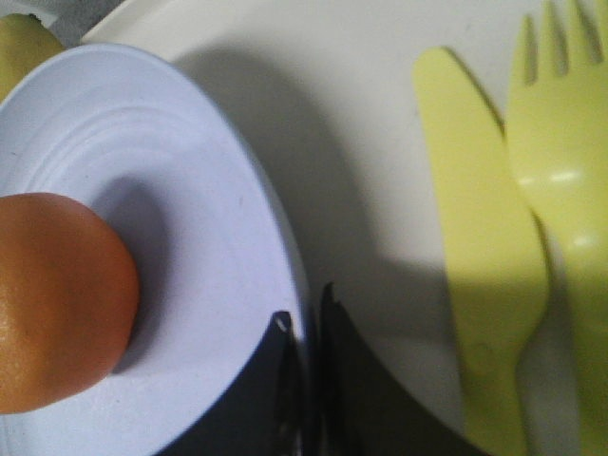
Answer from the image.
* **distance from camera to the spot at pixel (345, 172) (centimetres):** 14.4
* **the spot at pixel (202, 121) compared to the spot at pixel (139, 118), nearer:** spot at pixel (202, 121)
* **the spot at pixel (104, 323) ↔ the spot at pixel (202, 121) distance (centimetres):** 7.3
* **Distance (the spot at pixel (345, 172), the spot at pixel (305, 386)) (centimetres):** 7.4
* **camera range to the spot at pixel (305, 386) (centimetres):** 8.8
* **line length the spot at pixel (316, 21) to the spot at pixel (148, 270) (centimetres):** 10.7
* **the spot at pixel (316, 21) distance to camera (centimetres):** 16.1
* **distance camera to the spot at pixel (148, 270) (centimetres):** 17.2
